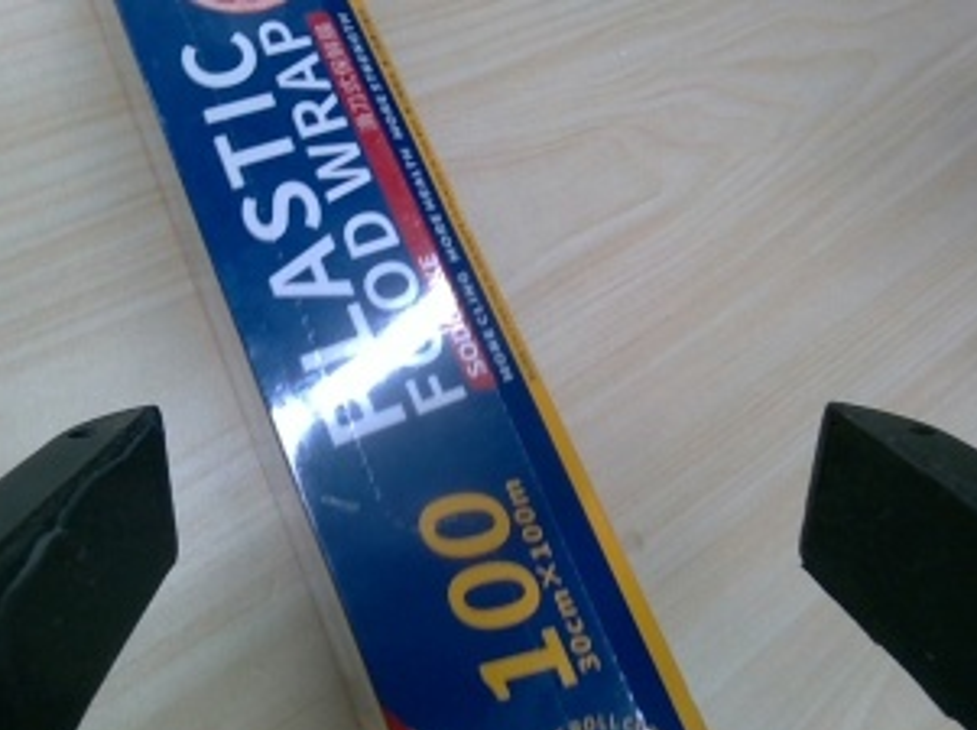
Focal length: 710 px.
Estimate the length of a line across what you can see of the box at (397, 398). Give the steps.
Actual size ≈ 4.7 cm
Opposite edges: (282, 451), (518, 343)
Apparent size = √((518 - 282)² + (451 - 343)²) = 260 px
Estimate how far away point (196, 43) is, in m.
0.135
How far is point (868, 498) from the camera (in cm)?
8.2
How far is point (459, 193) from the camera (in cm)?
20.2
